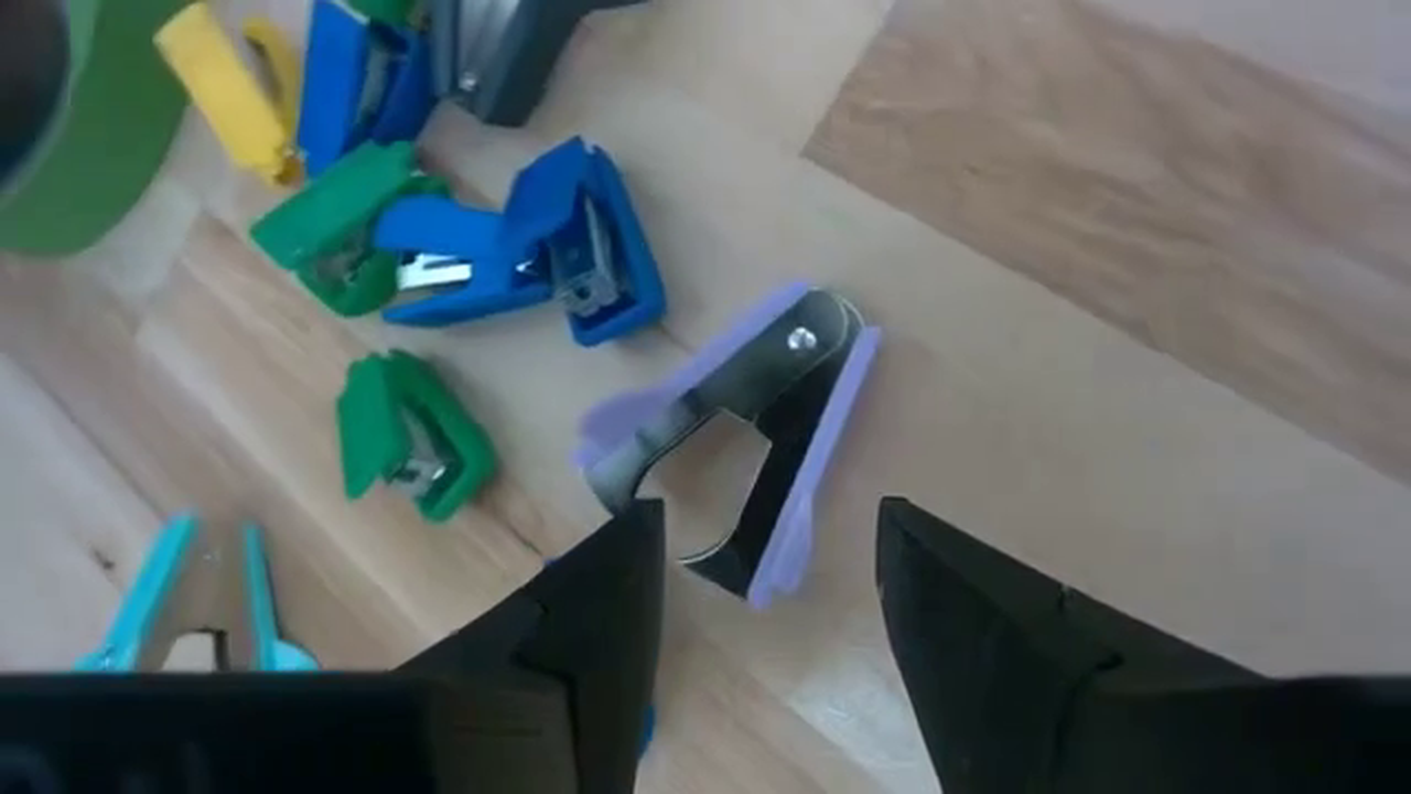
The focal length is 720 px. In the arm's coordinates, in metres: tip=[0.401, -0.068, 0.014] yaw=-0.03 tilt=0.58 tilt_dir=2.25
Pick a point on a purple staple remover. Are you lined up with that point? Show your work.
Purple staple remover: pixel (788, 451)
Spot straight below the gripper: (807, 519)
Offset right in the picture ≈ -0.003 m
Offset up in the picture ≈ 0.013 m
Picture right, in the arm's axes = (cos(yaw), sin(yaw)) = (cos(-0.03), sin(-0.03)) = (1.000, -0.030)
Picture up, in the arm's axes = (-sin(yaw), cos(yaw)) = (0.030, 1.000)
Move = offset right × picture right + offset up × picture up = -0.003 × (1.000, -0.030) + 0.013 × (0.030, 1.000) = (-0.003, 0.013) m
Goal = tip + move = (0.401, -0.068) + (-0.003, 0.013) = (0.398, -0.055) m
Length of the move = √((-0.003)² + 0.013²) = 0.013 m
Lined up (within 0.02 m)? 0.013 < 0.02, so yes
